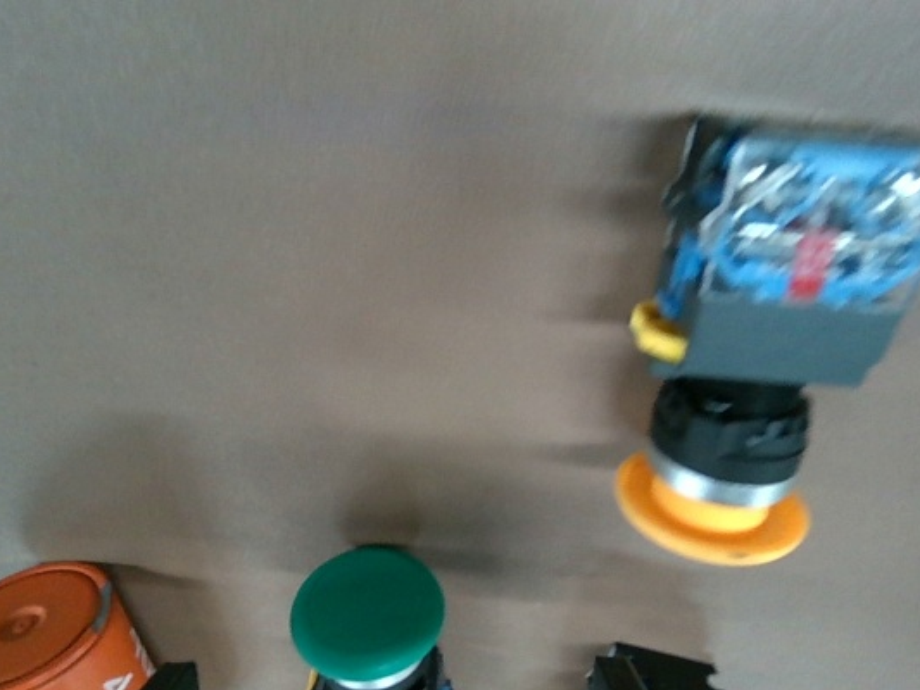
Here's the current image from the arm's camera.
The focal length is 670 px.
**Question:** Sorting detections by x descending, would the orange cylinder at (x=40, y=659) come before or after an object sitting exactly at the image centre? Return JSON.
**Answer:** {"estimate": "after"}

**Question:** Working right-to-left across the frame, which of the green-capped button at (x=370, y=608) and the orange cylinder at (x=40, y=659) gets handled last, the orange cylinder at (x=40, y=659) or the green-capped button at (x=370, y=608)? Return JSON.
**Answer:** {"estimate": "the orange cylinder"}

